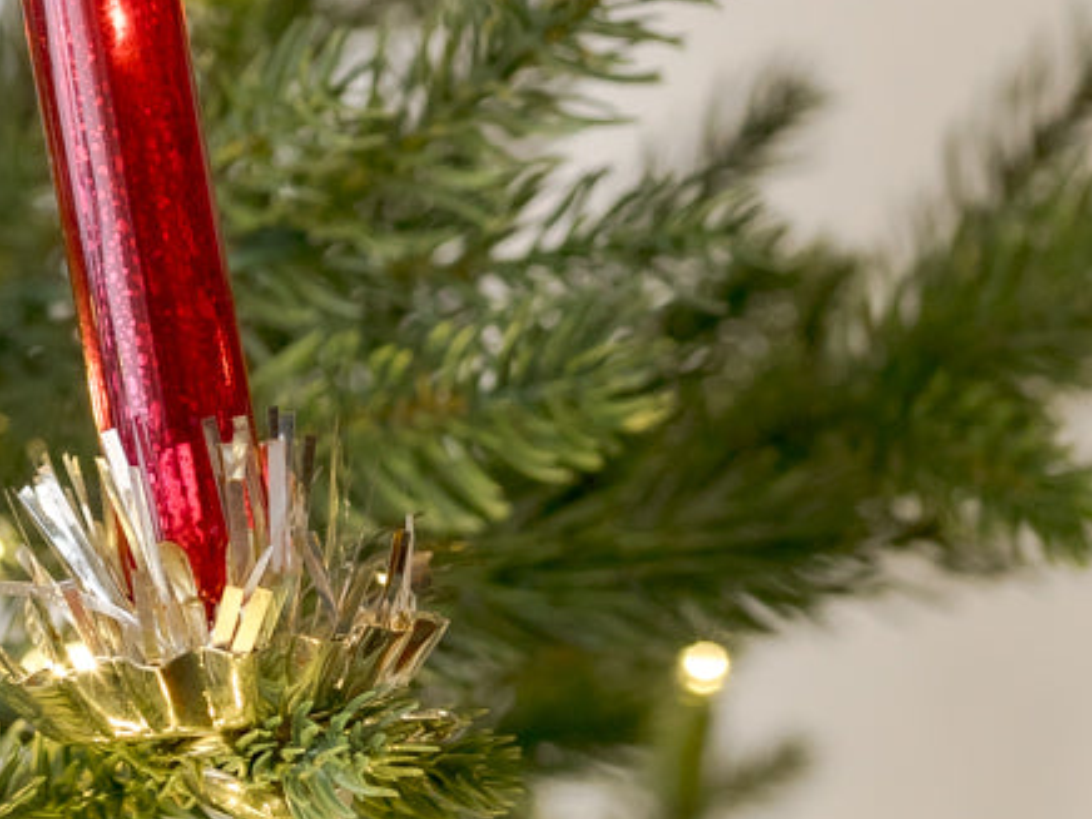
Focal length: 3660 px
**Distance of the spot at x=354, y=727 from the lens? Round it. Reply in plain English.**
Seen from the camera, the spot at x=354, y=727 lies at a depth of 31 cm.

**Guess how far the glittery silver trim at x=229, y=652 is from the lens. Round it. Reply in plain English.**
The distance between the camera and the glittery silver trim at x=229, y=652 comes out to 32 cm.

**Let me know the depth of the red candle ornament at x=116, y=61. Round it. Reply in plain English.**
The camera depth at the red candle ornament at x=116, y=61 is 33 cm.

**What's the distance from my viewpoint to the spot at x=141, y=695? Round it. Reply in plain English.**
The camera depth at the spot at x=141, y=695 is 32 cm.

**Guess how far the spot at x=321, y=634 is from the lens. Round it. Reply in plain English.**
The spot at x=321, y=634 has a depth from the camera of 32 cm.

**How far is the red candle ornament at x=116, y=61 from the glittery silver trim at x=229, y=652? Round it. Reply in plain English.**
The Euclidean distance from the red candle ornament at x=116, y=61 to the glittery silver trim at x=229, y=652 measures 5 cm.

